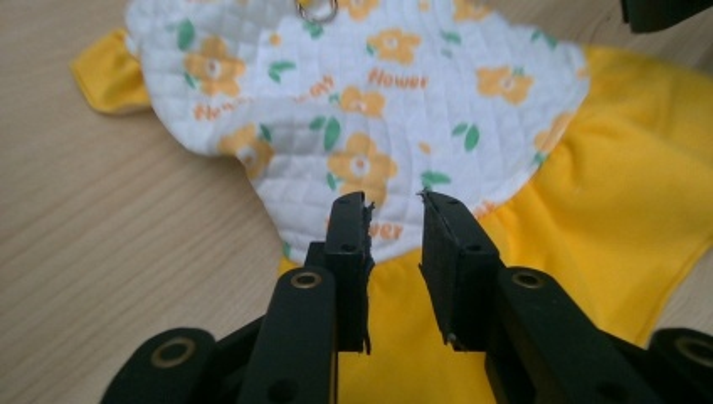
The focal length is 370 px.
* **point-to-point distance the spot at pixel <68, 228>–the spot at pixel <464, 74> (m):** 0.205
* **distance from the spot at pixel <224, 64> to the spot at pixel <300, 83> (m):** 0.039
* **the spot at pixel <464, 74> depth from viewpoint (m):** 0.193
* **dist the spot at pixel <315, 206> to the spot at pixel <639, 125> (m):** 0.164
